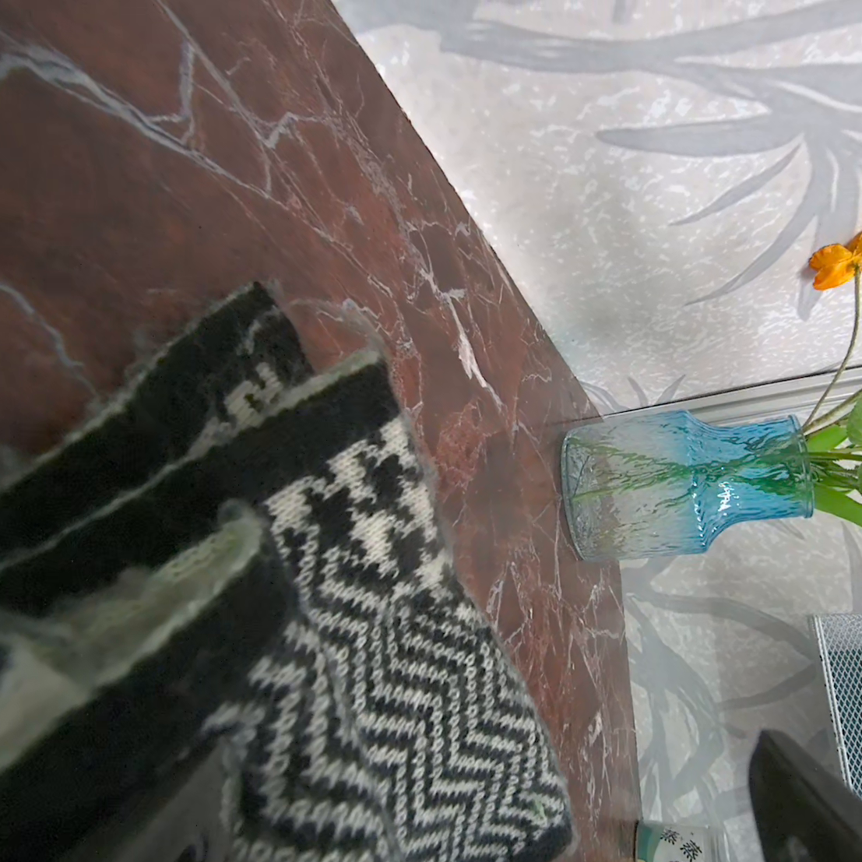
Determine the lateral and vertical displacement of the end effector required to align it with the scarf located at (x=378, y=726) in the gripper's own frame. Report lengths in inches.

Left 1.4 in, down 2.0 in.

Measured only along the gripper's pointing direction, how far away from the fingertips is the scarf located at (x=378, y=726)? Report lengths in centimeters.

About 4.6 cm.

